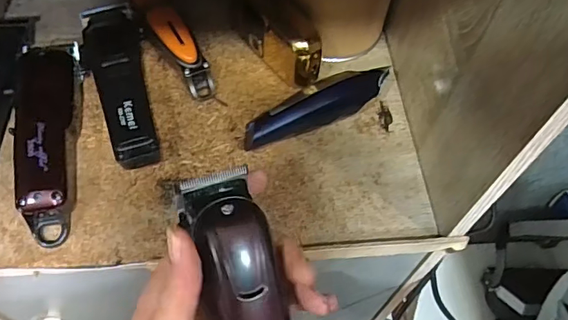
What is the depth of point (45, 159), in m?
0.354
